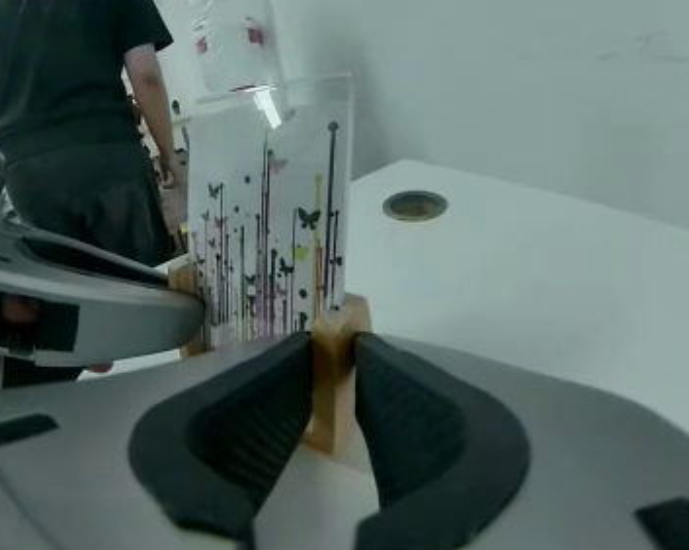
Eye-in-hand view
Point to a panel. [268, 203]
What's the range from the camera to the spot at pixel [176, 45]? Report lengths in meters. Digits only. 2.080
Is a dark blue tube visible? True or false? False
